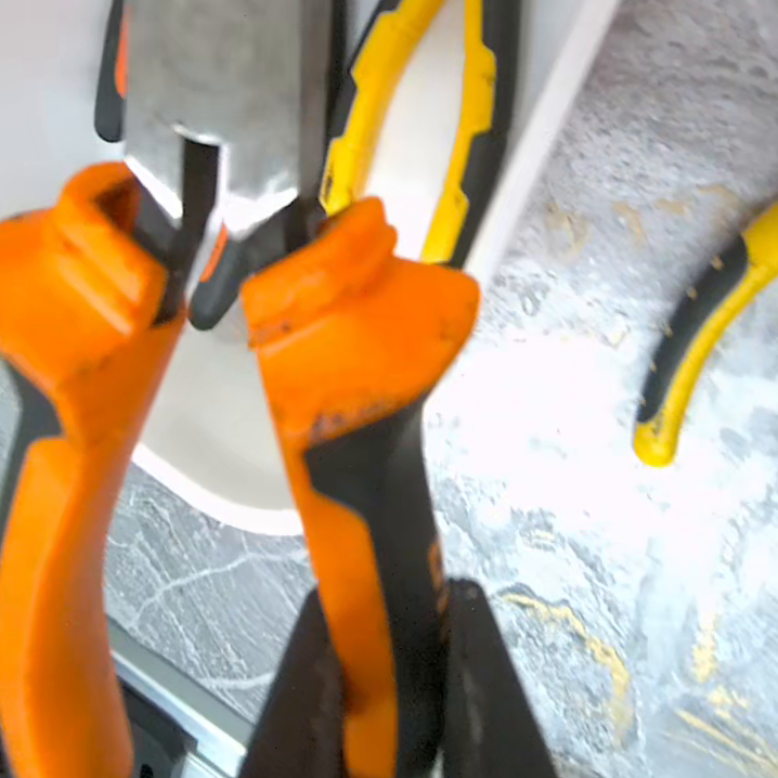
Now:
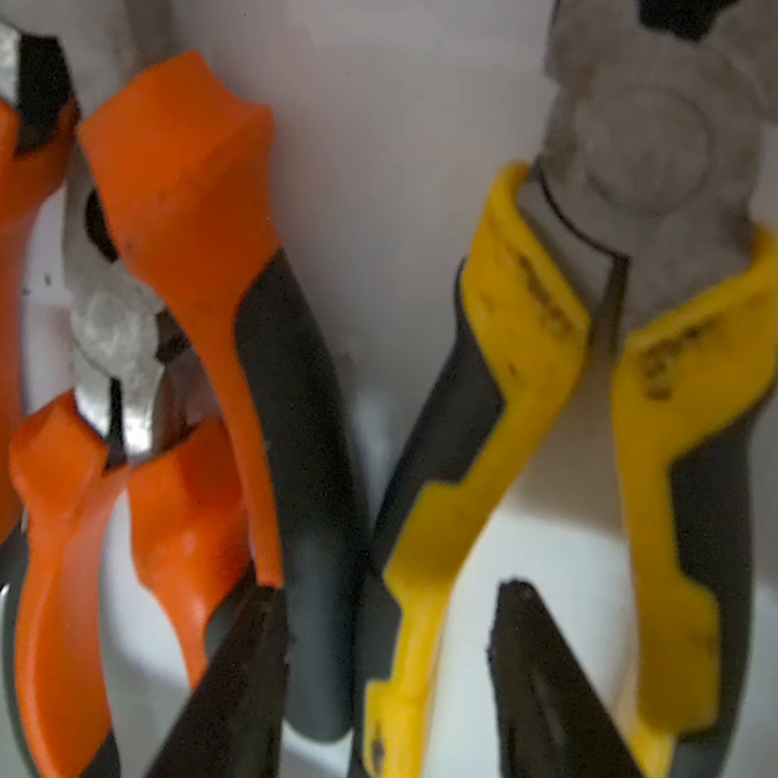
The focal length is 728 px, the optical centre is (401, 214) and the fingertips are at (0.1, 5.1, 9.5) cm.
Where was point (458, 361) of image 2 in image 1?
out of view
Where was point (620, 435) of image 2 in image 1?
out of view
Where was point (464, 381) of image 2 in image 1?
out of view
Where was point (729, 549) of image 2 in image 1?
[506, 30]
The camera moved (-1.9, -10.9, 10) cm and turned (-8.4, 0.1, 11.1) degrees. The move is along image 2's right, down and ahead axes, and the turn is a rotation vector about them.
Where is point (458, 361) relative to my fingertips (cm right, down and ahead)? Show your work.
In image 1: out of view, so can't triangulate
Estimated depth ≈ 8.5 cm
Right of the camera = (x - centre x) * depth / focal length = (458 - 401) * 8.5 / 728 = 0.7 cm
Down from the camera = (y - centre y) * depth / focal length = (361 - 214) * 8.5 / 728 = 1.7 cm
From the fingertips = (right, down, depth) - fingertips = (0.7, 1.7, 8.5) - (0.1, 5.1, 9.5) = (0.6, -3.4, -1.0) cm
Would the fingertips close on that exact spot? no
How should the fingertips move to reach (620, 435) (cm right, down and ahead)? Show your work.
In image 1: out of view, so can't triangulate
Estimated depth ≈ 8.0 cm
Right of the camera = (x - centre x) * depth / focal length = (620 - 401) * 8.0 / 728 = 2.4 cm
Down from the camera = (y - centre y) * depth / focal length = (435 - 214) * 8.0 / 728 = 2.4 cm
From the fingertips = (right, down, depth) - fingertips = (2.4, 2.4, 8.0) - (0.1, 5.1, 9.5) = (2.3, -2.7, -1.5) cm
Would the fingertips close on that exact spot? no
